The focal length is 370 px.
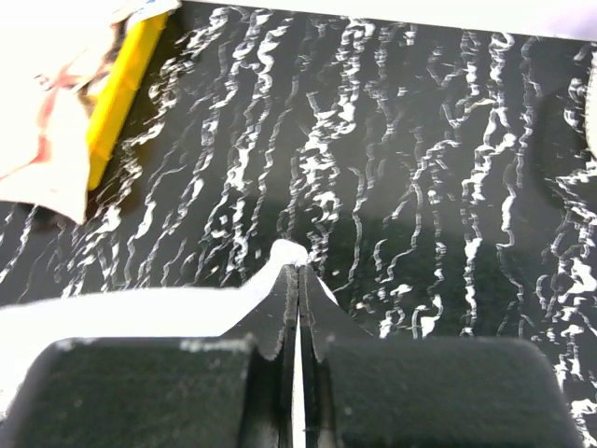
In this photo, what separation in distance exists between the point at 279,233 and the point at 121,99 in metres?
0.320

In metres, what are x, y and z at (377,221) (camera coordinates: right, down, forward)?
(0.096, -0.008, 0.467)

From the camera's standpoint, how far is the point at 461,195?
46.6cm

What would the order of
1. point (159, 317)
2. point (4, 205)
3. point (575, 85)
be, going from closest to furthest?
point (159, 317)
point (575, 85)
point (4, 205)

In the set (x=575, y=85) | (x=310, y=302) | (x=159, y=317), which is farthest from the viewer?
(x=575, y=85)

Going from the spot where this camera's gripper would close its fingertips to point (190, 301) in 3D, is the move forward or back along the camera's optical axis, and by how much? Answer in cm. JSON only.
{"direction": "forward", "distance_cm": 31.3}

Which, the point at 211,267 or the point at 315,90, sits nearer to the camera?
the point at 211,267

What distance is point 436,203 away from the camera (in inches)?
18.37

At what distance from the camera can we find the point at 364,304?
43.7 cm

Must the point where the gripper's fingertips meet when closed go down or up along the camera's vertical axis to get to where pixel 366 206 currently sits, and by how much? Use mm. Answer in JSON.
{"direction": "up", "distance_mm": 47}

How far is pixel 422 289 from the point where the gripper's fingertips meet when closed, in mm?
325

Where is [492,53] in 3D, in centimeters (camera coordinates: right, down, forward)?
(28.0, -25.5, 53.0)

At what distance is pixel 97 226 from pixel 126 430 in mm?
553

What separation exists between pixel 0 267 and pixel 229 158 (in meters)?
0.356

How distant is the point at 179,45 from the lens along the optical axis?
60.1 centimetres

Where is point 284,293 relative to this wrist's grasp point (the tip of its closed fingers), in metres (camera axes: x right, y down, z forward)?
(-0.004, 0.001, -0.037)

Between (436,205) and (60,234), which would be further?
(60,234)

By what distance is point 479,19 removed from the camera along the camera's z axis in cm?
53.2

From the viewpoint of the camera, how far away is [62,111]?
1.548ft

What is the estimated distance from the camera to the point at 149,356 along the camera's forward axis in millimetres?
33

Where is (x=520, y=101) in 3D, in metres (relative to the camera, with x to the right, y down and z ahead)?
(0.301, -0.175, 0.500)

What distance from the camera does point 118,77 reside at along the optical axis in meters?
0.519

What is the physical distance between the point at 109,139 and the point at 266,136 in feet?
0.763

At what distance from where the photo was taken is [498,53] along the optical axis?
52.9cm

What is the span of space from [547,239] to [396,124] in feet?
0.783

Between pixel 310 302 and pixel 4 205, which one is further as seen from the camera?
pixel 4 205

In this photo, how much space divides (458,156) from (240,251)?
315 mm
